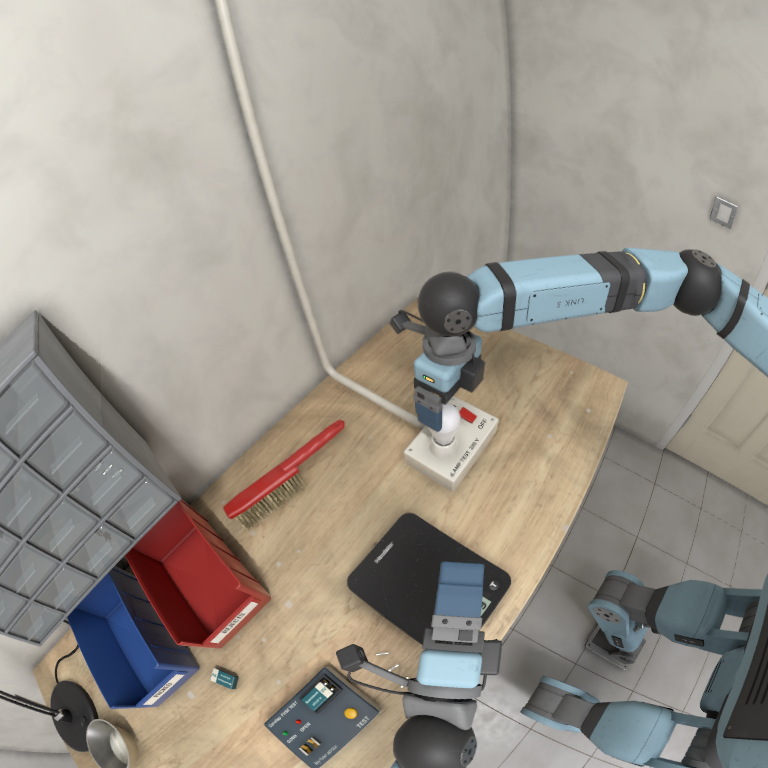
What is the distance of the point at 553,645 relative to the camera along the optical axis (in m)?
1.007

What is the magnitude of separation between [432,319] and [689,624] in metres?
0.863

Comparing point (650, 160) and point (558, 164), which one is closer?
point (650, 160)

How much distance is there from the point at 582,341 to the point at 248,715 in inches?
67.40

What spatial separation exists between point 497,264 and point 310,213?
0.385 meters

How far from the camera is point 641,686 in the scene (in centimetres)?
78.0

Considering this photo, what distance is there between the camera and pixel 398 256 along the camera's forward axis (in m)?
0.872

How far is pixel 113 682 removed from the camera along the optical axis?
1.090 feet

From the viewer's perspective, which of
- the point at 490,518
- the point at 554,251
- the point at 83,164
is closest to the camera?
the point at 83,164

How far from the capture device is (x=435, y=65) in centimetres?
63.4

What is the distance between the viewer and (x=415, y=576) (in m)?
0.510

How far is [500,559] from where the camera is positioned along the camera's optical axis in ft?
1.715

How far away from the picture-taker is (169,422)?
0.557m

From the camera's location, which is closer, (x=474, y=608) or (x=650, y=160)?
(x=474, y=608)

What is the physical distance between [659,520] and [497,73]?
1899 mm

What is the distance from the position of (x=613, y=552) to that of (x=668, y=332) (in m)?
0.935

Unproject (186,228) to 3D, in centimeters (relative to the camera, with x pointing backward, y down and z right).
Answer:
(-44.4, -23.0, -29.2)

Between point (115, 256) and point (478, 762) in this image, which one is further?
point (478, 762)

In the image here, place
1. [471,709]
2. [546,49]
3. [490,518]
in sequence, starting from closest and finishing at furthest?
[471,709] < [490,518] < [546,49]

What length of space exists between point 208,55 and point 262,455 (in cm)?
74.1

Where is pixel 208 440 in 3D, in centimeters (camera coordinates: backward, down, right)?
(-64.4, 11.1, -34.4)

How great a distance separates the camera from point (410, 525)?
57.0 centimetres

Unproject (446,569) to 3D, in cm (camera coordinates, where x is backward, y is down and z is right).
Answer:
(-28.4, 16.3, 5.5)
